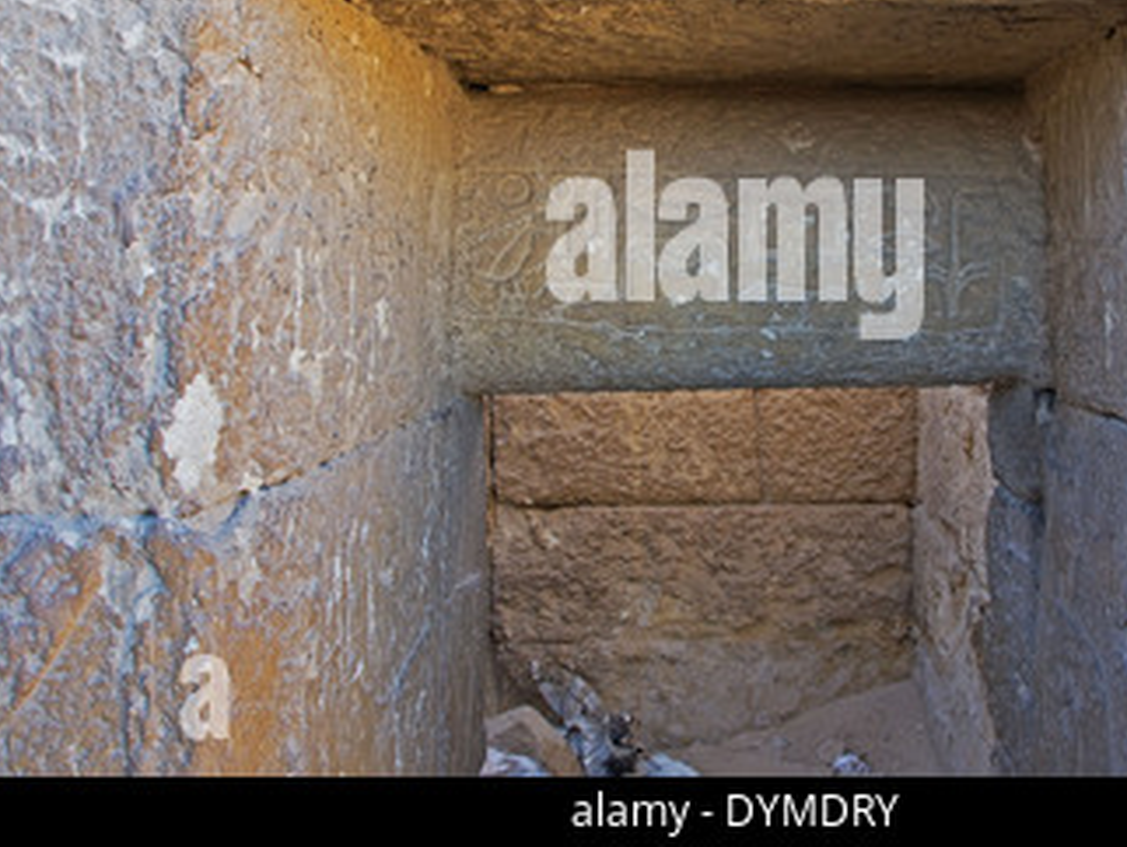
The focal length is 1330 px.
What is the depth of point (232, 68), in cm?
127.0
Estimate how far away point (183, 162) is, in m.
1.237
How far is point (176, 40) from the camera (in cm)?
124.1
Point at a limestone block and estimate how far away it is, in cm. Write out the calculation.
Location: (736, 152)
Opposite edges: (463, 243), (1044, 229)
Span in pixels = √((1044 - 463)² + (243 - 229)²) = 581 px
Real span ≈ 85.0 cm
Depth = focal length × real span / span in pixels = 1330 × 85.0 / 581 = 194.6 cm
